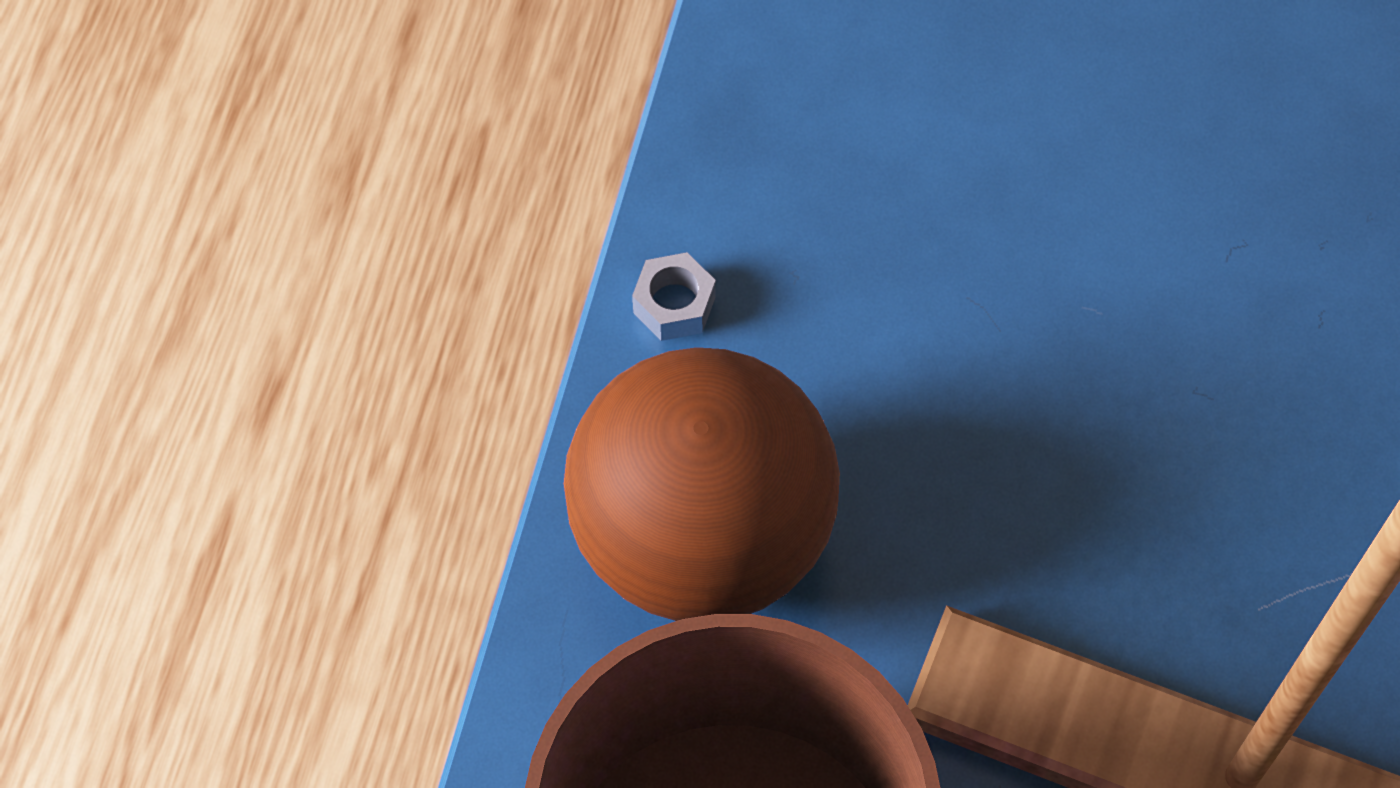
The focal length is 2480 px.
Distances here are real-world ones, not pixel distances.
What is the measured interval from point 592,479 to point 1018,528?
0.390ft

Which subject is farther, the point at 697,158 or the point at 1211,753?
the point at 697,158

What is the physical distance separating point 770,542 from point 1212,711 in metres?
0.12

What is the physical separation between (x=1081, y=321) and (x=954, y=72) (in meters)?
0.08

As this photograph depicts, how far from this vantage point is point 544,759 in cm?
52.8

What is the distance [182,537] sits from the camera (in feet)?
4.93

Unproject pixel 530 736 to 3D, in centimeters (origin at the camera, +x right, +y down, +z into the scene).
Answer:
(-4.2, 8.4, 60.8)

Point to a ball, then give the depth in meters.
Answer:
(701,484), 0.567 meters

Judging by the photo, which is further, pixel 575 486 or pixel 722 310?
pixel 722 310

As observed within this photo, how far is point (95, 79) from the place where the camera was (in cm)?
164.1

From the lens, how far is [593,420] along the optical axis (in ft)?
1.92

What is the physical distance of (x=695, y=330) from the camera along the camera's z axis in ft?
2.14

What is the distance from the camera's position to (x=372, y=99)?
163.3 cm

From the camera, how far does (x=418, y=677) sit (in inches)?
57.61

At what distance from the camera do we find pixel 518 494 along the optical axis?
1.51 metres

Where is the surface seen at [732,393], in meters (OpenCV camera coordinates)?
(0.008, 0.000, 0.576)

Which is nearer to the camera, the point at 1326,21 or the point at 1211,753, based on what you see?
the point at 1211,753

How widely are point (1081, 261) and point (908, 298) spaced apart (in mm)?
48
